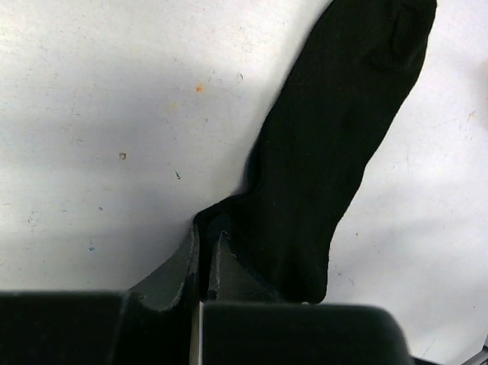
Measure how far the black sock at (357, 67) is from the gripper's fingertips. ~125 mm.
